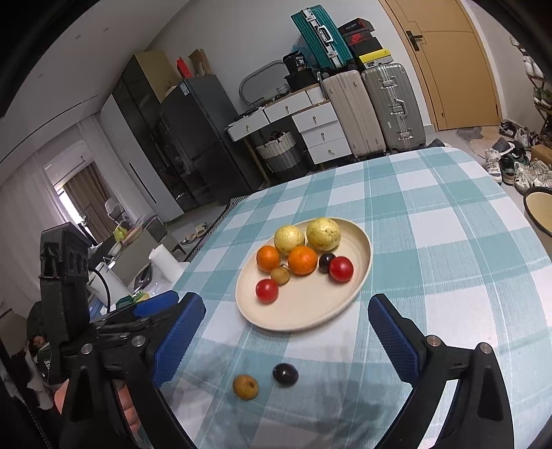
Query: Is it the point at (x=232, y=197) or the point at (x=230, y=340) that's farther from the camera?
Result: The point at (x=232, y=197), I'd say.
Query: Is the point at (x=323, y=102) nearer the camera than the point at (x=233, y=166) is? (yes/no)
Result: yes
Query: If you measured straight from the point at (x=171, y=252) to the point at (x=232, y=197) with a ruler, what would you get (meters)?
Result: Around 0.99 m.
Query: Find the depth of the point at (x=214, y=75). (Unit: meters)
Result: Approximately 1.75 m.
Query: Along the viewing direction, how far away is the point at (x=279, y=245) (meters)?
Result: I'd say 0.32 m.
Query: What's the as-the-crow-flies distance from the point at (x=279, y=245) to the point at (x=323, y=102) (meters)?
Result: Straight line: 1.58 m.
Query: How far does the camera sit from the point at (x=171, y=252) (meters)?
Result: Its depth is about 1.70 m.
